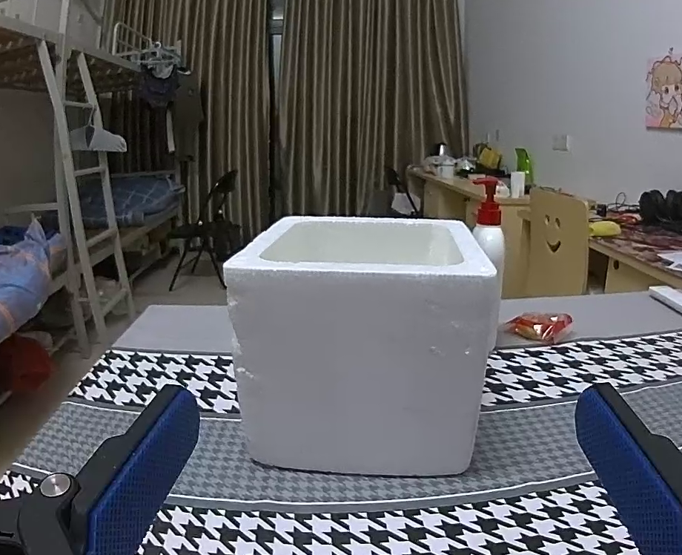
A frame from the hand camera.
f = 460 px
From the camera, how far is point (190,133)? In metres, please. 3.56 m
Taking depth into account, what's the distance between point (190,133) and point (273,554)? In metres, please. 3.78 m
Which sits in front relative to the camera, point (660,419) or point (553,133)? point (660,419)
